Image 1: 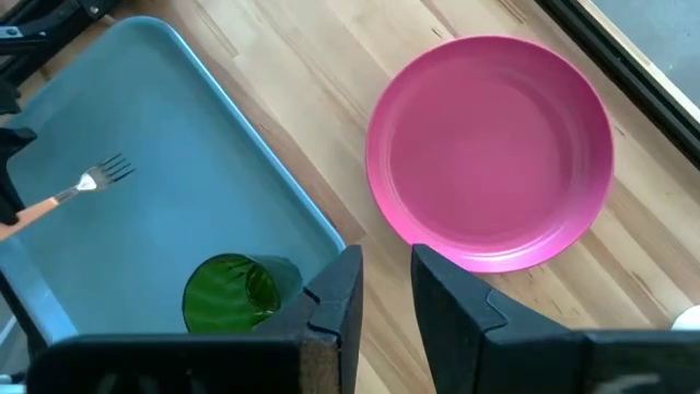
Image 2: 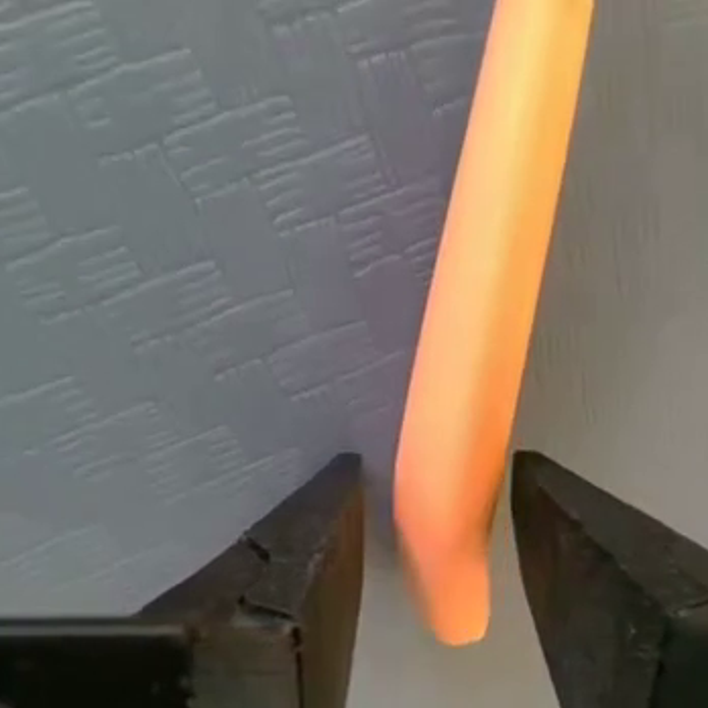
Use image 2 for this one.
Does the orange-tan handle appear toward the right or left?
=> Right
